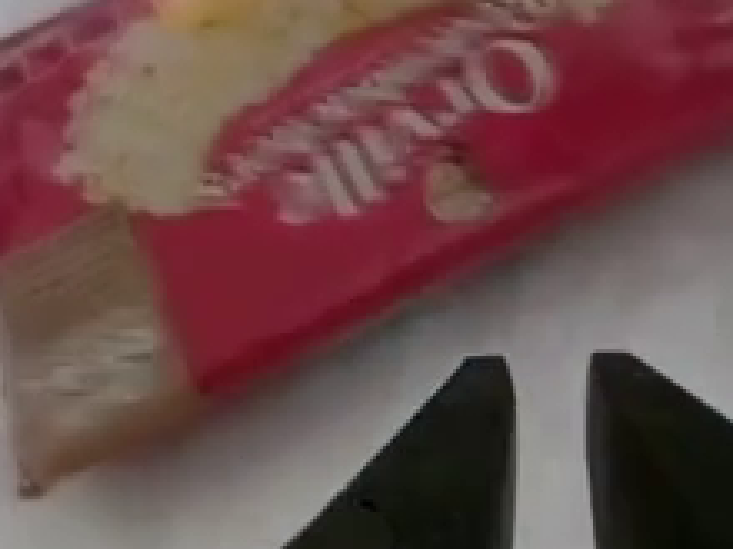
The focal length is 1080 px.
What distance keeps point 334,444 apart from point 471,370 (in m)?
0.077

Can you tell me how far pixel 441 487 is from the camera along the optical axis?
75 mm

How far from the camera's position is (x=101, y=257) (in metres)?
0.183

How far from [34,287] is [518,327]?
0.264 ft

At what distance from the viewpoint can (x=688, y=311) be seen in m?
0.169

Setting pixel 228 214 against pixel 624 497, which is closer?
pixel 624 497

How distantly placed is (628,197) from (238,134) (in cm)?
6.8

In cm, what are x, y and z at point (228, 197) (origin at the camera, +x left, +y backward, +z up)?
(2.3, -18.1, 1.3)

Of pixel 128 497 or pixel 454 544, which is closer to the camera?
pixel 454 544

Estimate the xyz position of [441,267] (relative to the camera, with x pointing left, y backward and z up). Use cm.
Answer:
(-1.2, -17.2, 0.1)

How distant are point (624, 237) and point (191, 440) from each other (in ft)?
0.259

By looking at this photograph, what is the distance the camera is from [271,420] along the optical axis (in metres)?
0.179

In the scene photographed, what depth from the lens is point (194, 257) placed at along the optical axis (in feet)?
0.580

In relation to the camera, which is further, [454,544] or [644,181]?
[644,181]

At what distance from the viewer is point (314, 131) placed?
0.602 feet

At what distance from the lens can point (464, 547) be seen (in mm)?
67

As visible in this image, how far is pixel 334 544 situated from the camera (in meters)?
0.068

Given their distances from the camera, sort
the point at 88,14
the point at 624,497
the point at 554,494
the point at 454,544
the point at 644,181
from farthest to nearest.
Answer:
the point at 88,14 → the point at 644,181 → the point at 554,494 → the point at 624,497 → the point at 454,544

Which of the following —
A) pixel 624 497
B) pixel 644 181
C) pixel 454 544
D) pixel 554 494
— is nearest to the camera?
pixel 454 544

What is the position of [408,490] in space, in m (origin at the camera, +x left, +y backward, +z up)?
(-0.003, -0.075, -0.015)

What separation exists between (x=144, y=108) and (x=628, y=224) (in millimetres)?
89

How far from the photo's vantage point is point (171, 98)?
197 millimetres

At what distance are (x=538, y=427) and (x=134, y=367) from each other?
6.3 cm
